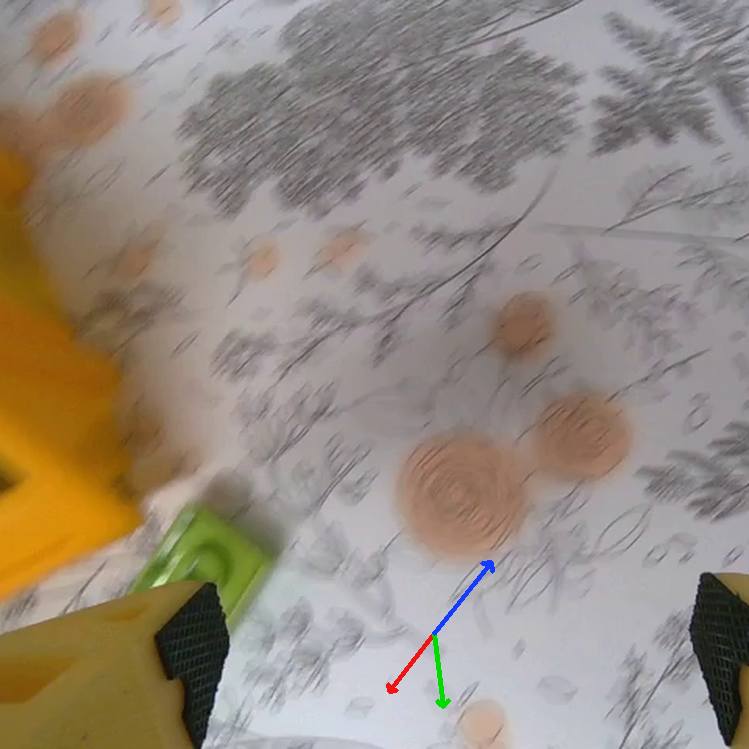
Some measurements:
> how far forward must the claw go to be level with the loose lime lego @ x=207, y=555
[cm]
7.3 cm
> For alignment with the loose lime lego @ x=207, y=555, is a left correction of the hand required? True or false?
true
